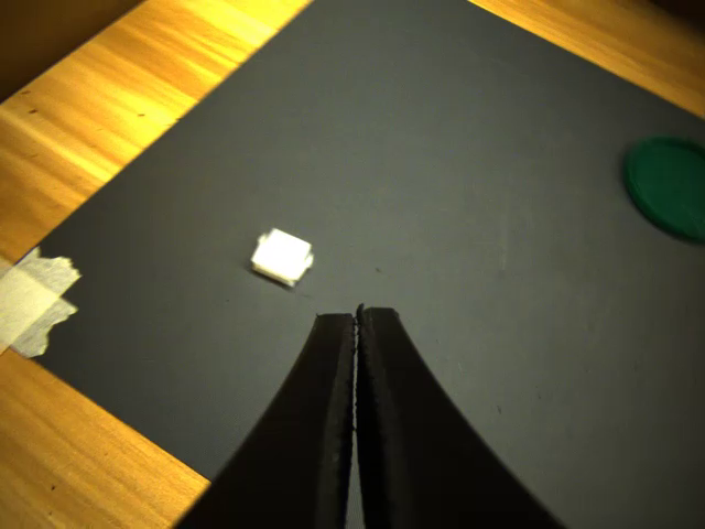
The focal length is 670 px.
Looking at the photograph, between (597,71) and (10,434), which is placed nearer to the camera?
(10,434)

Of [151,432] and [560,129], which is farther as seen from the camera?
[560,129]

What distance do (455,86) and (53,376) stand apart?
242 mm

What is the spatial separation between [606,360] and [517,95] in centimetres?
15.0

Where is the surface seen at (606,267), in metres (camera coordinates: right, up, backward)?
(0.121, -0.001, -0.321)

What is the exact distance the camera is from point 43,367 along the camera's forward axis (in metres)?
0.275

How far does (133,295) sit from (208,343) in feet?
0.131

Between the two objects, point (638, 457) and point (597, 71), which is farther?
point (597, 71)

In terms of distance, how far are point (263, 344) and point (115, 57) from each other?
0.185 m

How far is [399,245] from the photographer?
1.035 feet

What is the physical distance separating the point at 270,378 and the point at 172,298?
0.057 meters

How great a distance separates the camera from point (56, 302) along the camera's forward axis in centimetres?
28.9

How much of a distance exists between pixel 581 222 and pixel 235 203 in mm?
168

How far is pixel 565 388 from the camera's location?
0.291 metres

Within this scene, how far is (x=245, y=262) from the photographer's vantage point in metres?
0.304

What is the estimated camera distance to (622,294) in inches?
12.40

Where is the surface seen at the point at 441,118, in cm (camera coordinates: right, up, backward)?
(4.6, 7.7, -35.3)

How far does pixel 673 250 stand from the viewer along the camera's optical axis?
0.330 meters

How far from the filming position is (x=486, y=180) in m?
0.336

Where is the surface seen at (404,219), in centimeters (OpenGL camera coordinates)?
(2.5, 2.1, -32.2)

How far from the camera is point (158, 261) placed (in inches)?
11.80
